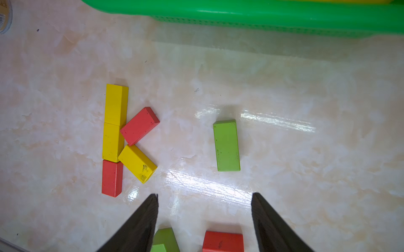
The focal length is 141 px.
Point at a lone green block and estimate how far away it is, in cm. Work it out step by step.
Pixel: (227, 146)
Edge pixels: (224, 120), (228, 171)
Span in the image = √((228 − 224)² + (171 − 120)²) = 51 px
True span ≈ 6.4 cm
Distance from the camera = focal length × true span ÷ span in the image = 141 × 6.4 ÷ 51 = 17.7 cm
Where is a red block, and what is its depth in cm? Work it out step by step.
Pixel: (111, 177)
Edge pixels: (111, 196), (113, 162)
Span in the image = √((113 − 111)² + (196 − 162)²) = 34 px
True span ≈ 6.0 cm
Distance from the camera = focal length × true span ÷ span in the image = 141 × 6.0 ÷ 34 = 24.9 cm
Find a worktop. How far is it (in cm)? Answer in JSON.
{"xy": [306, 153], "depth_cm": 19.8}
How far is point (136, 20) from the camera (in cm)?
22.8
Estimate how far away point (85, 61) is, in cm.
25.2
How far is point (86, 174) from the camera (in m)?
0.275
